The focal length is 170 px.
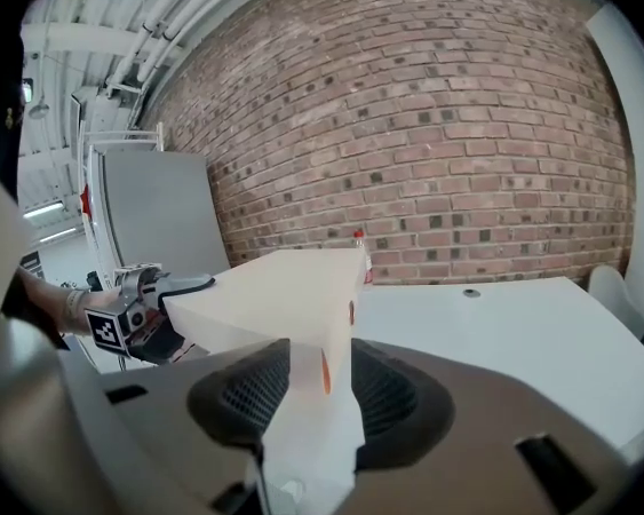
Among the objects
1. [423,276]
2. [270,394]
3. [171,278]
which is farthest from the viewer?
[423,276]

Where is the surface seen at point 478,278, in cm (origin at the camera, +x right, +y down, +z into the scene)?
(58.0, 7.9, 51.0)

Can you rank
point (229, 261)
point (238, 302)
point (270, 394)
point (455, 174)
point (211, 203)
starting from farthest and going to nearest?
point (229, 261)
point (211, 203)
point (455, 174)
point (238, 302)
point (270, 394)

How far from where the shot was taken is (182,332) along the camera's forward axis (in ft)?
0.608

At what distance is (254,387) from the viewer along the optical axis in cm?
6.8

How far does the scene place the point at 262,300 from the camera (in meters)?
0.179

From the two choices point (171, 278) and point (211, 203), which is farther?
point (211, 203)

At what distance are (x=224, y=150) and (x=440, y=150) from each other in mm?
967

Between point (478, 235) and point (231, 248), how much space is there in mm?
1172

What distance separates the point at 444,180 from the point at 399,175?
150 millimetres

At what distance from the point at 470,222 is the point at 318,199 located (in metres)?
0.558

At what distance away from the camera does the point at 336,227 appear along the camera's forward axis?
66.7 cm

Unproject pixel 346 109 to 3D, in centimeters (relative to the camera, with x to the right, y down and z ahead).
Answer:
(8.6, -52.9, 50.4)

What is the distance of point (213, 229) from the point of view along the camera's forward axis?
0.807 metres

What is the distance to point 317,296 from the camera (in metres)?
0.173

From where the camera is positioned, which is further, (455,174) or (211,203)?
(211,203)

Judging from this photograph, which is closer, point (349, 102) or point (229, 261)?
point (349, 102)

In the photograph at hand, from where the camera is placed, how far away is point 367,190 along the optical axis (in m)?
0.578

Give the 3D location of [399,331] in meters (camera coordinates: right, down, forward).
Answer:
(0.208, 0.197, 0.420)

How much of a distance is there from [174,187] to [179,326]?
0.753 m

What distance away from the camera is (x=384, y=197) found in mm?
564

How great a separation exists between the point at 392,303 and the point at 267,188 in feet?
2.281

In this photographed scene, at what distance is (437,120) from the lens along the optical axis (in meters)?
0.409
